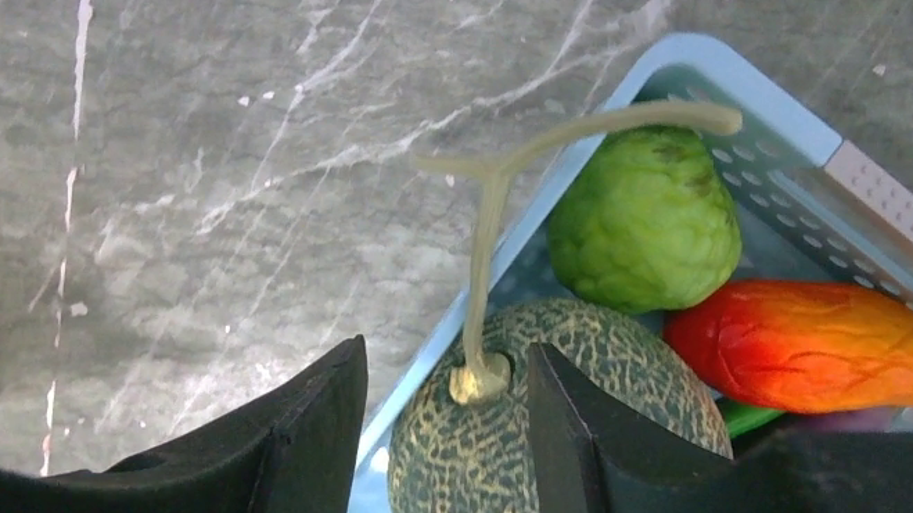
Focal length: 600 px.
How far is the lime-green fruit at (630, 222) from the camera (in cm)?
20.7
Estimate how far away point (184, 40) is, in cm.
24.9
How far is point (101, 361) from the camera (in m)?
0.276
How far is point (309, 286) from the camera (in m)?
0.271
